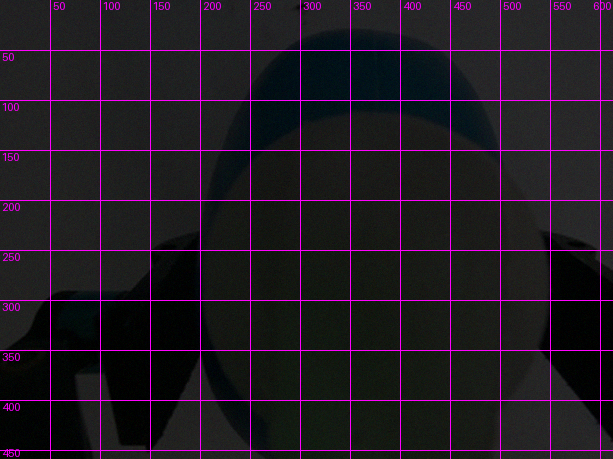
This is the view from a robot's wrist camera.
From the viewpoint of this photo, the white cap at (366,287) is 0.051m away.
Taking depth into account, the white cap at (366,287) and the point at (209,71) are 0.219m apart.
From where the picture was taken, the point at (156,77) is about 0.238m away.
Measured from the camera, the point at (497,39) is 0.233m away.
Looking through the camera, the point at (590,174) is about 0.226m away.
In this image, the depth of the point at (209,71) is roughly 0.237m.
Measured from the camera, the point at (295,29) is 0.237m away.
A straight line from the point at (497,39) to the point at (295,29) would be 0.115m long.
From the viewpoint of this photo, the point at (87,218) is 0.234m away.
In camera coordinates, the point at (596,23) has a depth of 0.232m.
